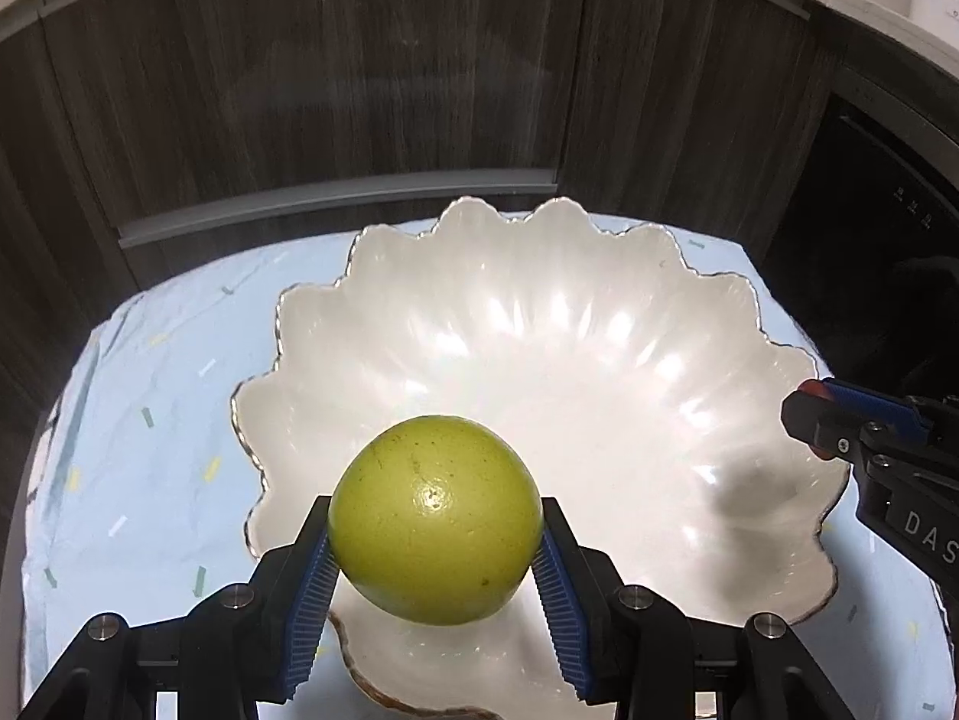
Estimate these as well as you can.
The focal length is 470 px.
Q: Which is it in the photo: is the large green round fruit at pixel [433, 519] to the left or to the right of the light blue speckled cloth at pixel [134, 420]?
A: right
Q: What is the depth of the large green round fruit at pixel [433, 519] relative to the light blue speckled cloth at pixel [134, 420], as seen from the camera: farther or closer?
A: closer
Q: If the large green round fruit at pixel [433, 519] stays put, does the white scalloped bowl at pixel [593, 358] need a nudge closer to the camera or farther from the camera to meet it?
A: closer
Q: Left or right: which way does the large green round fruit at pixel [433, 519] travel to reach the white scalloped bowl at pixel [593, 358] in this shot?
A: right
Q: On screen, relative to the large green round fruit at pixel [433, 519], is the white scalloped bowl at pixel [593, 358] up or down?
A: up
Q: Assess: is the large green round fruit at pixel [433, 519] narrow enough for a finger spread of 0.08 m?
A: yes
